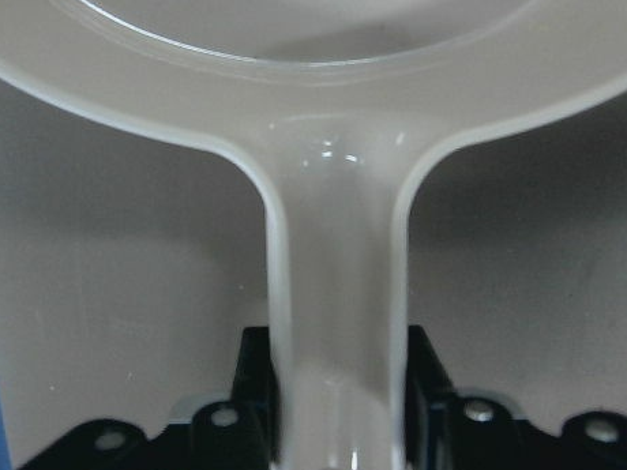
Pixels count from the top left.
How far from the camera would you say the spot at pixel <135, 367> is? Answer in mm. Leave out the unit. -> 218
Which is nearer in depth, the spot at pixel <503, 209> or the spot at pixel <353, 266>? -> spot at pixel <353, 266>
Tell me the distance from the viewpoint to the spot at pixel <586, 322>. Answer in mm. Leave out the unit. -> 224
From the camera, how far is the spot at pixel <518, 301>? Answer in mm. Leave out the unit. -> 219
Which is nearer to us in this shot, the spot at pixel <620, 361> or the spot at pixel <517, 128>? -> spot at pixel <517, 128>
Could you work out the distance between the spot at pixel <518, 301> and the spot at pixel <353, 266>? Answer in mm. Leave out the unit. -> 97
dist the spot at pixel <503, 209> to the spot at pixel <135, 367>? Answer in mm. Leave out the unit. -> 134
